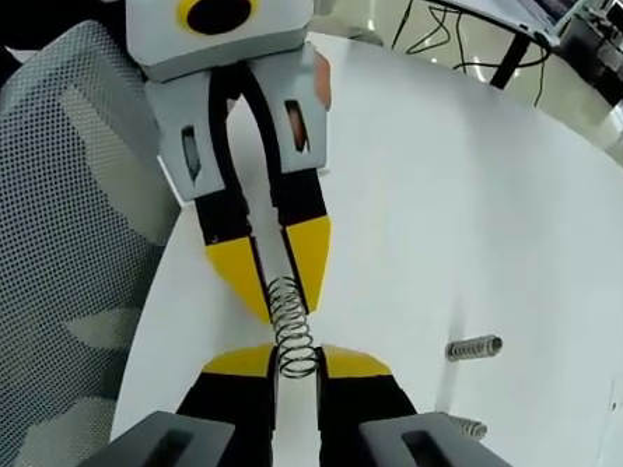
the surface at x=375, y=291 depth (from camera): 0.231 m
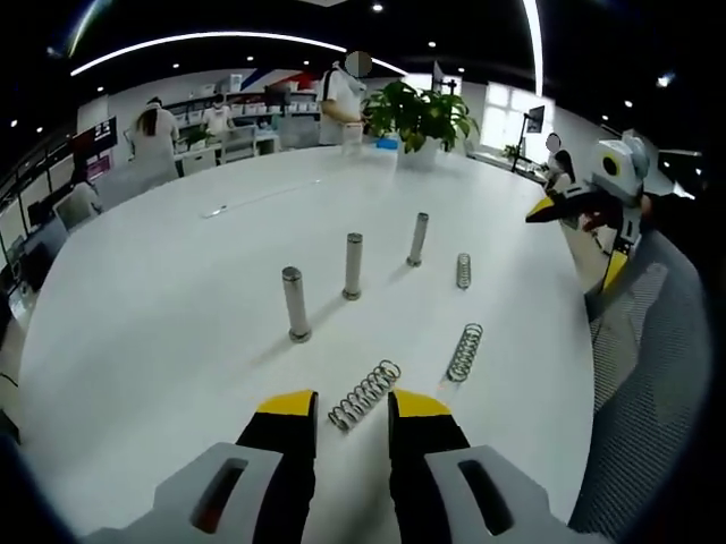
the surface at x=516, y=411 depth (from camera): 0.123 m
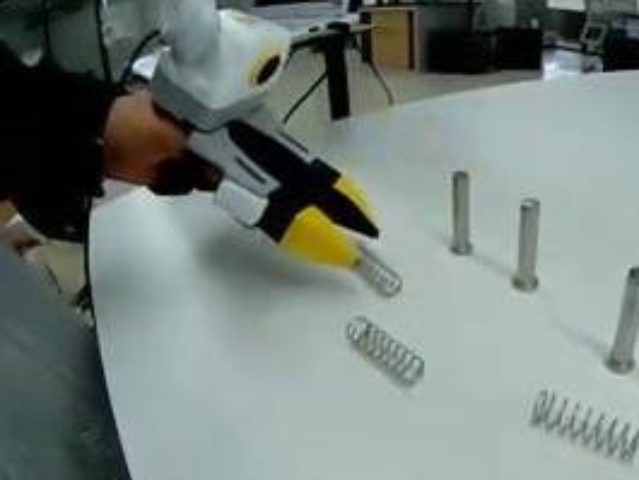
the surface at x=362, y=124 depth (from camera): 0.704 m
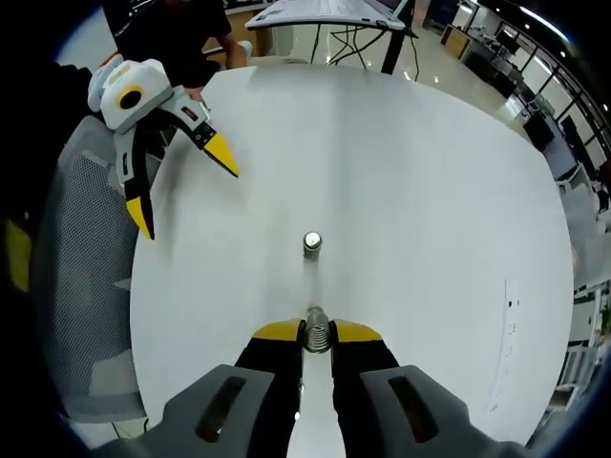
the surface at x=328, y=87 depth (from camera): 0.301 m
